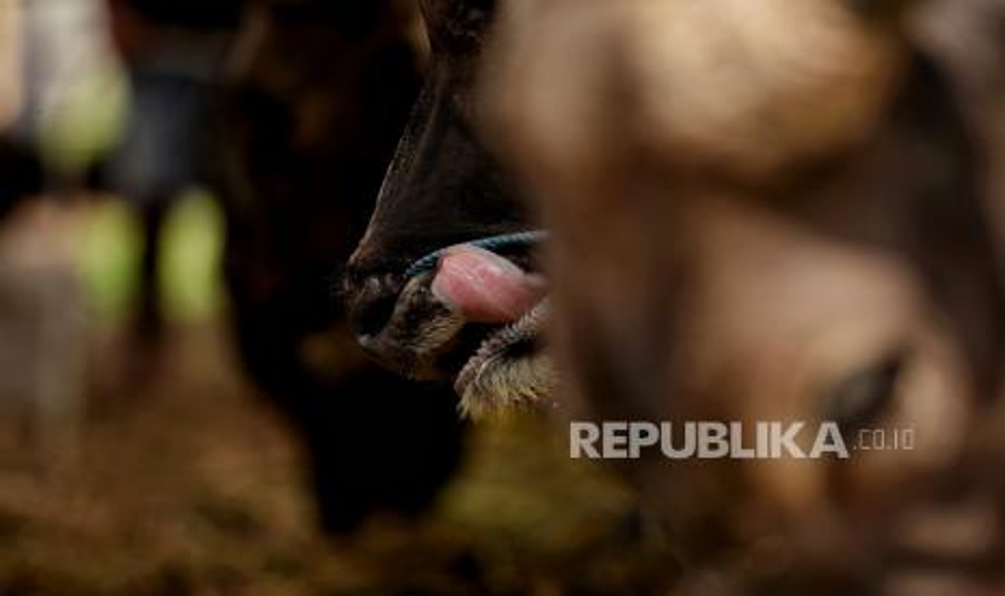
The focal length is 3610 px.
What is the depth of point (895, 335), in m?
1.821
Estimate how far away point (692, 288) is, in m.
1.844
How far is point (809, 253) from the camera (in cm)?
183.7
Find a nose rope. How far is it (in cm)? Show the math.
Position in the image: (480, 245)
Endpoints: (405, 271), (547, 232)
Size in pixels = sqrt((547 - 405)**2 + (271 - 232)**2) = 147 px
Actual size ~ 11.0 cm
Distance from the camera = focal length * actual size / size in pixels = 3610 * 11.0 / 147 = 270.1 cm
